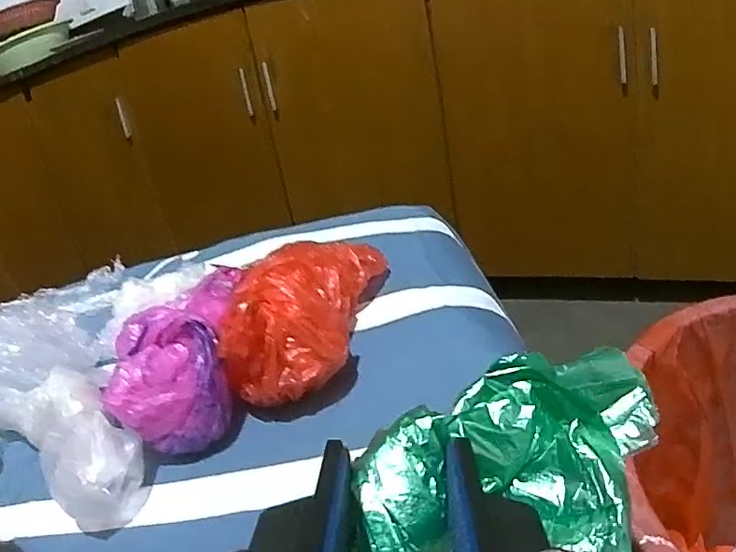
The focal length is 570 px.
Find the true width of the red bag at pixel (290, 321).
0.070 metres.
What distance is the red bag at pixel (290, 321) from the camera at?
0.299 metres.
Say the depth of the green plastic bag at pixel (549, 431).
0.122 metres.
